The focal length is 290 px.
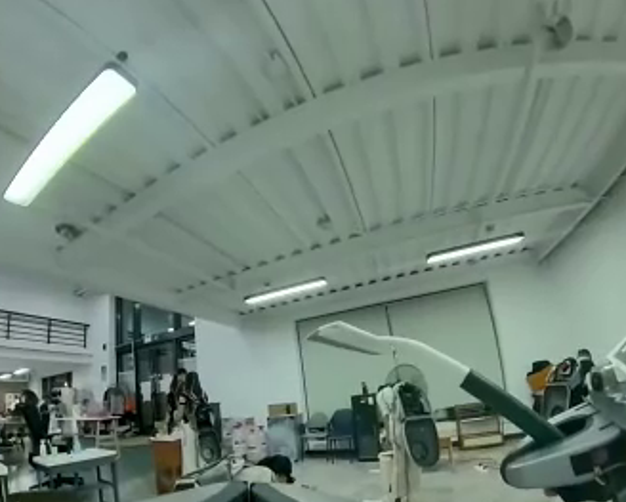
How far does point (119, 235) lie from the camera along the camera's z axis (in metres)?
2.278

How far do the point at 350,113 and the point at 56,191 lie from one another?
2.218 meters

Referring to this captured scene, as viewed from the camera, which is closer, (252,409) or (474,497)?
(474,497)

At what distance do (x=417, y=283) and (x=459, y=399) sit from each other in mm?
2112

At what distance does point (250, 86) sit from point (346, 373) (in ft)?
14.606

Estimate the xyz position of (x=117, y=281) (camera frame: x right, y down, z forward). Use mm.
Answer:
(-2417, 260, 3100)

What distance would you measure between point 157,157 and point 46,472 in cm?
278.0

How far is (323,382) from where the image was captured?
15.606ft

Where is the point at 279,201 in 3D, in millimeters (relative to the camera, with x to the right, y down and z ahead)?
(-301, -468, 2770)

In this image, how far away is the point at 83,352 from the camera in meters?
5.108

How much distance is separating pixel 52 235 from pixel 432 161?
3.594 m

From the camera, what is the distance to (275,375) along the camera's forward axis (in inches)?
191.40

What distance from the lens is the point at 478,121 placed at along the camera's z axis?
7.245 ft

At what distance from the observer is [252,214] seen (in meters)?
2.872

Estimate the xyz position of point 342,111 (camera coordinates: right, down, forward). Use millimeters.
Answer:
(193, -841, 1794)

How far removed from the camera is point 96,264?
2.864 meters

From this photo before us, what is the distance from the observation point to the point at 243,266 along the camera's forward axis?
151.59 inches

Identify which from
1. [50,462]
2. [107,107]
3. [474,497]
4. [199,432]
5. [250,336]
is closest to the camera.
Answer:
[107,107]

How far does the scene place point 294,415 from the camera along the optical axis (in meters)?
4.391

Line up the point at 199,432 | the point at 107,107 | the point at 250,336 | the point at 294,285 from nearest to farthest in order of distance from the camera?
the point at 107,107
the point at 199,432
the point at 294,285
the point at 250,336

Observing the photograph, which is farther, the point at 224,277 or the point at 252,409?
the point at 252,409

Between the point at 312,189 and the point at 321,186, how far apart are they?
0.091 m

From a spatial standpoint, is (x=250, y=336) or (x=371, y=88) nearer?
(x=371, y=88)
